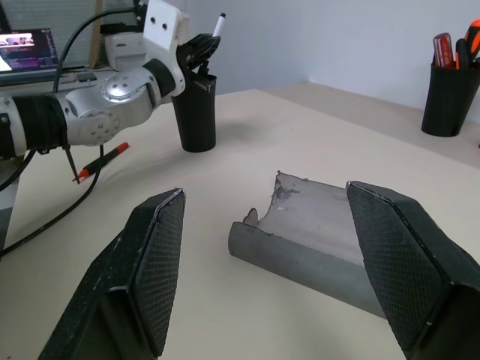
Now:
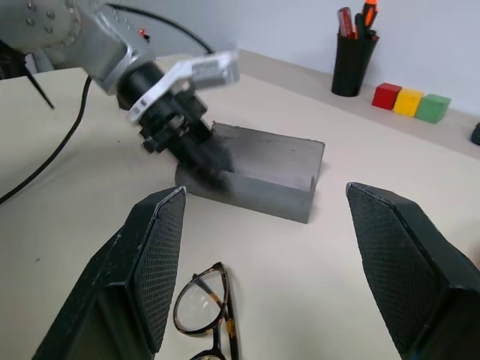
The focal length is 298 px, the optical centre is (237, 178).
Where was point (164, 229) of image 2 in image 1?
on the gripper
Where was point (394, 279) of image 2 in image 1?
on the gripper
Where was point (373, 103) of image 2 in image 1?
[478, 145]
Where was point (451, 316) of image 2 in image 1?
on the gripper
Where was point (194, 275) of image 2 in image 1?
out of view
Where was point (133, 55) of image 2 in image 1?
moved
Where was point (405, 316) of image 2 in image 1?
on the gripper
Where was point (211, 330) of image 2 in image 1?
out of view
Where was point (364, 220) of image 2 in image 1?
on the gripper
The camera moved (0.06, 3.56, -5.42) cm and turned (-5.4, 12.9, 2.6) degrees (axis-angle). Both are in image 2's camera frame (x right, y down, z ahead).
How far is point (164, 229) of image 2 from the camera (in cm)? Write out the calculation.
In image 1: it moves with the camera, so can't triangulate
Depth ≈ 7.9 cm
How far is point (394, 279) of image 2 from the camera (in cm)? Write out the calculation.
In image 1: it moves with the camera, so can't triangulate
Depth ≈ 7.2 cm
